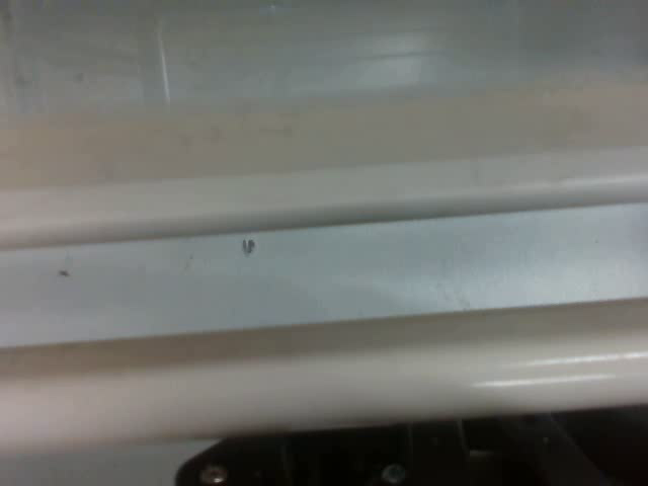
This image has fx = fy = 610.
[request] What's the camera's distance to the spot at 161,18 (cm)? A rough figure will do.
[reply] Looks like 27 cm.
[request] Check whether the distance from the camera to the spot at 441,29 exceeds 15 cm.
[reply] Yes.
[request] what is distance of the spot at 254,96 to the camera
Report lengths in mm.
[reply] 271 mm.
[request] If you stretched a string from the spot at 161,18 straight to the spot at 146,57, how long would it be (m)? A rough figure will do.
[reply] It comes to 0.02 m.
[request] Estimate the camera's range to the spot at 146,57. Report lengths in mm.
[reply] Maybe 270 mm.
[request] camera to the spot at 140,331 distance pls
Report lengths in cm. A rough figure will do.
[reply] Looks like 26 cm.
